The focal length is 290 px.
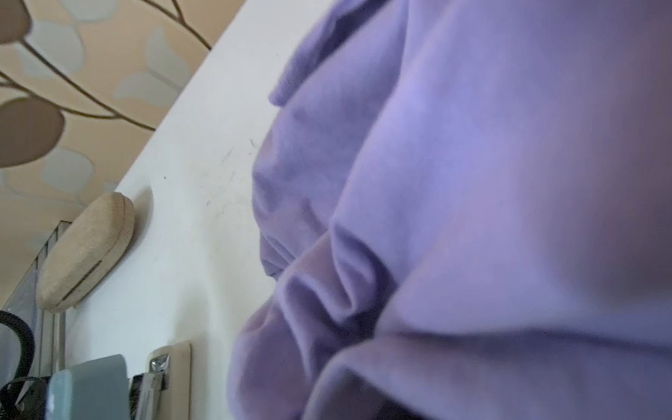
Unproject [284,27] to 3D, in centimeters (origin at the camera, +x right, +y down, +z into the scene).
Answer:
(-4.5, -15.4, 27.0)

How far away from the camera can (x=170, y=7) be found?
1.209ft

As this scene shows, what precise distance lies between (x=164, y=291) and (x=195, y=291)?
0.046m

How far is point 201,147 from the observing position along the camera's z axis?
0.294m

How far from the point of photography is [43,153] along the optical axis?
1.333 ft

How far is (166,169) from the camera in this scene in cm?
32.5

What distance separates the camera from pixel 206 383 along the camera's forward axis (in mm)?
203

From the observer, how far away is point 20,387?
0.343m

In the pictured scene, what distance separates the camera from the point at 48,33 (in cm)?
33.9

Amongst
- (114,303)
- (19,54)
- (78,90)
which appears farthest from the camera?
(78,90)

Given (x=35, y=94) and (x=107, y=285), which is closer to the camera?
(x=107, y=285)

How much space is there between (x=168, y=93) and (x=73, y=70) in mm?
92

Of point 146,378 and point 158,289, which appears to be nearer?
point 146,378

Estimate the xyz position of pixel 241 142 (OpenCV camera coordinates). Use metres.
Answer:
(-0.079, -0.054, 0.257)

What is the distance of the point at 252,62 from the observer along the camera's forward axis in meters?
0.285

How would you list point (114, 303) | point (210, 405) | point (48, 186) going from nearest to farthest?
point (210, 405)
point (114, 303)
point (48, 186)

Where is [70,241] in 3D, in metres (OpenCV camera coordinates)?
(-0.265, 0.030, 0.318)

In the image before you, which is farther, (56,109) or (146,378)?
(56,109)

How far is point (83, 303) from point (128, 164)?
0.641 ft

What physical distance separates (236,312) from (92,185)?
396 millimetres

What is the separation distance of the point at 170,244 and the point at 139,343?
0.081m

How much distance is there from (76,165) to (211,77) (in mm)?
259

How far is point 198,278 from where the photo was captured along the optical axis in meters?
0.238
